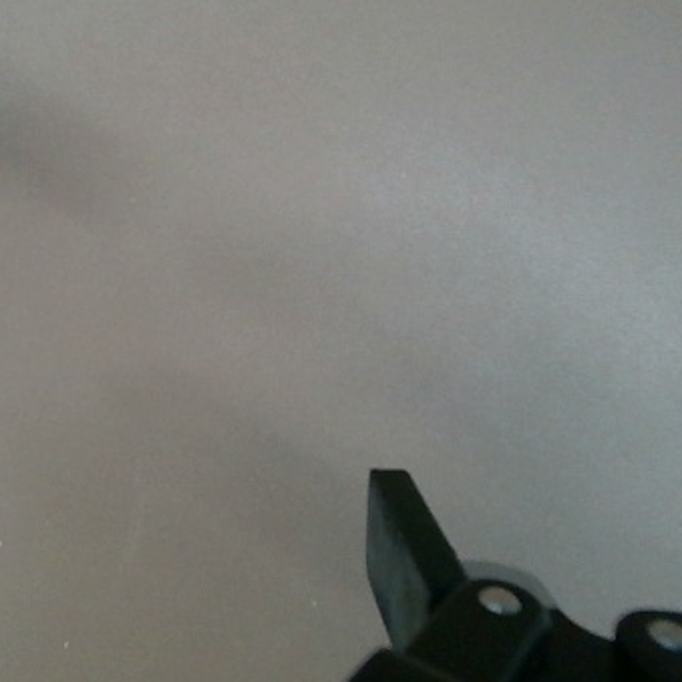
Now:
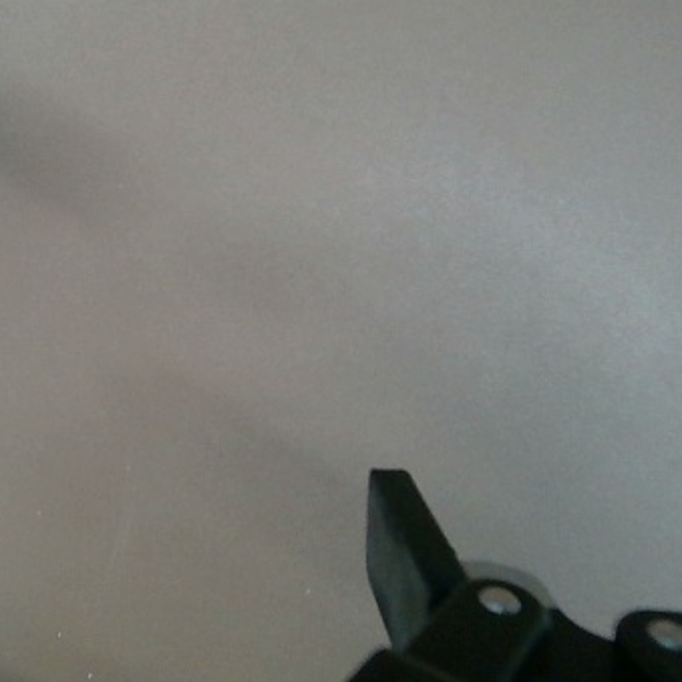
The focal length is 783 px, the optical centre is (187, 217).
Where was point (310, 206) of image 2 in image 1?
[321, 222]
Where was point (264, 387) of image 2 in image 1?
[273, 401]
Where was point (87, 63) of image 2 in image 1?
[101, 78]
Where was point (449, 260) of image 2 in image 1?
[459, 277]
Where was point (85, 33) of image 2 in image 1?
[99, 48]
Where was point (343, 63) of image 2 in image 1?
[355, 80]
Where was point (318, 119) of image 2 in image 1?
[330, 136]
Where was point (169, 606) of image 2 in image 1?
[176, 617]
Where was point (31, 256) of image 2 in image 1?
[42, 269]
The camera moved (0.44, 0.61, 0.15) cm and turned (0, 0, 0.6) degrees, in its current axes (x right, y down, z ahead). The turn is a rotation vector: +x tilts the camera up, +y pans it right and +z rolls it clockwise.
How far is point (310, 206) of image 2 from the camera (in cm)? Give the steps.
In image 1: (321, 222)
Lens distortion: small
Corrected for the turn = (321, 222) rotated by (0, 0, -0.6) degrees = (321, 221)
Disparity in y = 221 - 206 = 15 px
Pixels from centre = 221 - 217 = 4 px
Depth = (focal length × move down - pixels from centre × move ahead) / disparity = (783 × 0.61 - 4 × 0.15) / 15 = (477.63 - 0.6) / 15 = 477.03 / 15 = 31.8 cm
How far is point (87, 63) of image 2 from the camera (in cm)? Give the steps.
In image 1: (101, 78)
Lens distortion: small
Corrected for the turn = (101, 78) rotated by (0, 0, -0.6) degrees = (100, 79)
Disparity in y = 79 - 63 = 16 px
Pixels from centre = 79 - 217 = -138 px
Depth = (focal length × move down - pixels from centre × move ahead) / disparity = (783 × 0.61 - (-138) × 0.15) / 16 = (477.63 - (-20.7)) / 16 = 498.33 / 16 = 31.1 cm
